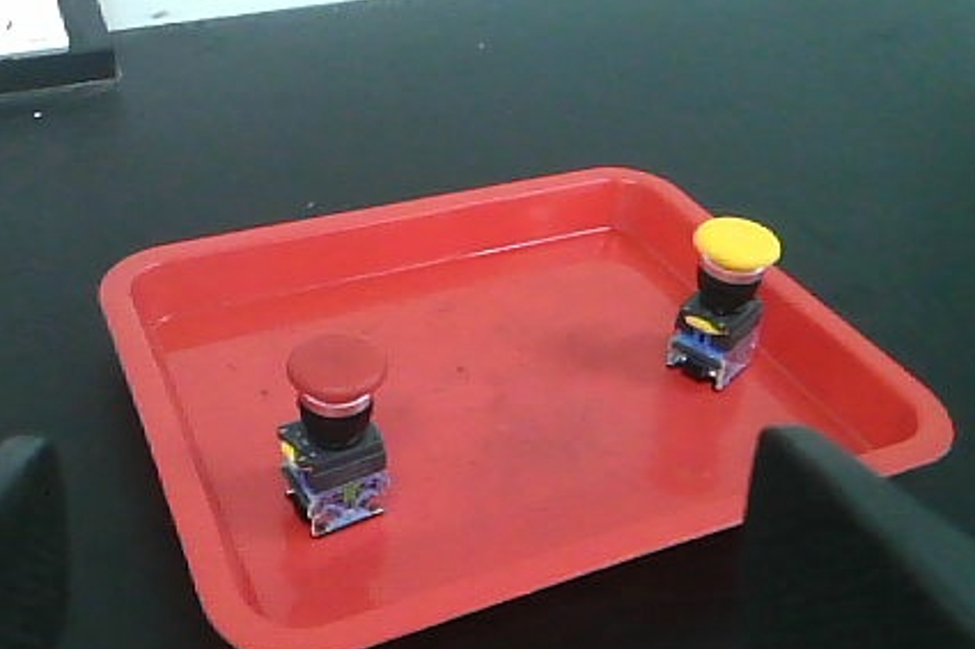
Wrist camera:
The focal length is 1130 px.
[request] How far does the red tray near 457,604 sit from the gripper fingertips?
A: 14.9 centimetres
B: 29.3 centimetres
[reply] B: 29.3 centimetres
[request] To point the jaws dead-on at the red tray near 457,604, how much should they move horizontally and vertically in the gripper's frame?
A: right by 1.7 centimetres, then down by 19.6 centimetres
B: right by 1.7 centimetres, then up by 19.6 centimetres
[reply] A: right by 1.7 centimetres, then down by 19.6 centimetres
